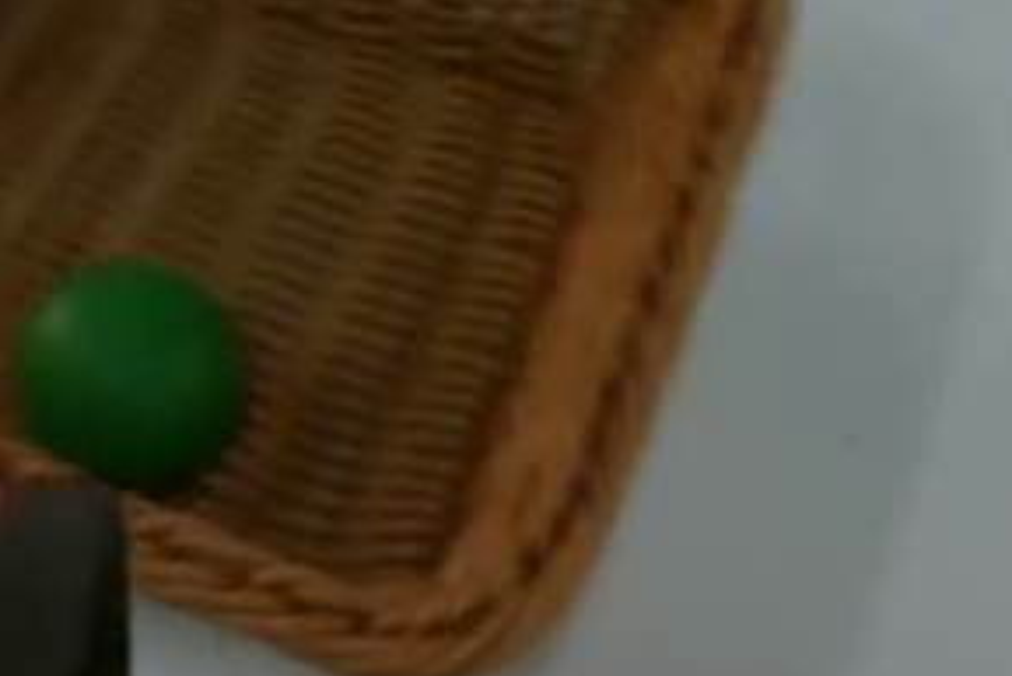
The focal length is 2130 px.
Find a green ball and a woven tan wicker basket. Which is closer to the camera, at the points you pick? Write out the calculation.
Green ball: at (131, 362), depth ~ 40.5 cm
Woven tan wicker basket: at (379, 57), depth ~ 49.4 cm
Comparison: 40.5 < 49.4
Closer to the camera: green ball
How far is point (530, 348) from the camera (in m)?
0.434
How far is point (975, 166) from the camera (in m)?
0.484
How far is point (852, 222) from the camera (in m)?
0.474
